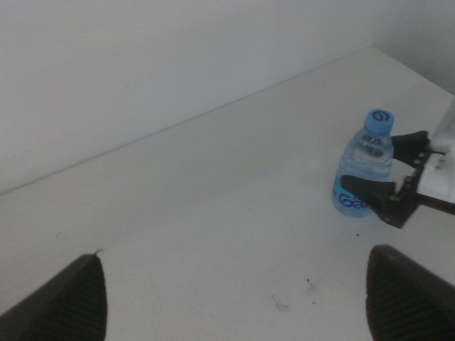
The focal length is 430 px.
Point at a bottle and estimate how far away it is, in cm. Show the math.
Position in the image: (367, 157)
Opposite edges: (342, 156), (389, 169)
Size in pixels = √((389 - 342)² + (169 - 156)²) = 49 px
Physical size ≈ 5.9 cm
Distance = focal length · physical size / size in pixels = 430 · 5.9 / 49 = 51.8 cm
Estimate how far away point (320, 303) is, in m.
0.52
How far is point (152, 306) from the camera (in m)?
0.52
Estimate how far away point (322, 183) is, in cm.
64.2
